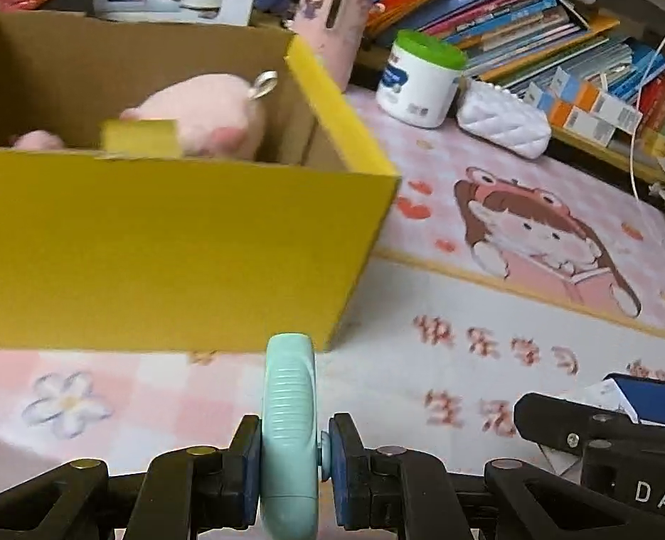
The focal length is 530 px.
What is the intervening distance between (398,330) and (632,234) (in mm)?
456

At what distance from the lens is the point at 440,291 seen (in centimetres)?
38.6

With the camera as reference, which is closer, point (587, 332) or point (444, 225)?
point (587, 332)

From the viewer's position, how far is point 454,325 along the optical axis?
1.181 ft

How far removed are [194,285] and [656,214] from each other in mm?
761

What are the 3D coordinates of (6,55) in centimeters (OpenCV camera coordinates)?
(-23.7, -16.3, 31.6)

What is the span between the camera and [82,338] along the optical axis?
0.245 metres

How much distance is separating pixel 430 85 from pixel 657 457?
544 mm

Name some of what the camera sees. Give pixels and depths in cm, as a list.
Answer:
- yellow cardboard box (130, 250): 21.7 cm
- pink plush toy (205, 122): 33.4 cm

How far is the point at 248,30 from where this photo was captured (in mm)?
365

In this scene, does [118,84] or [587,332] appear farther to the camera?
[587,332]

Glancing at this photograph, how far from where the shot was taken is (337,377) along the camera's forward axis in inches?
11.54

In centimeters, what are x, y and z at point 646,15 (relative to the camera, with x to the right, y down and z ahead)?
(54.1, -44.1, 71.9)

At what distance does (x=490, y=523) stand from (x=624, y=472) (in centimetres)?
6.6

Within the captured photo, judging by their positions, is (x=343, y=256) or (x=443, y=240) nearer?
(x=343, y=256)

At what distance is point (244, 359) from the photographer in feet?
0.927

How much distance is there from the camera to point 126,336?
25.3cm

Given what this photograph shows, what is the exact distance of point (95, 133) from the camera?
38.4 centimetres
